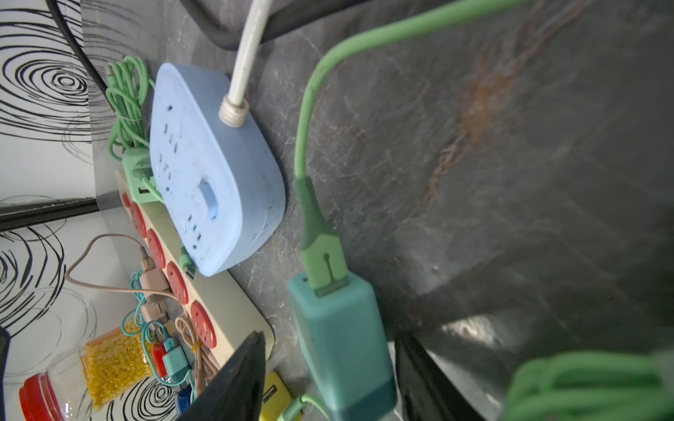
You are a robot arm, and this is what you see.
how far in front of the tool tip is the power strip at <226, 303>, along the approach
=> 2.6 in.
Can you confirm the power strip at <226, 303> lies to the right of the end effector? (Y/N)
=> N.
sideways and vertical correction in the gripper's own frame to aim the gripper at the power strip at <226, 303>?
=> 3.1 in to the left and 2.0 in down.
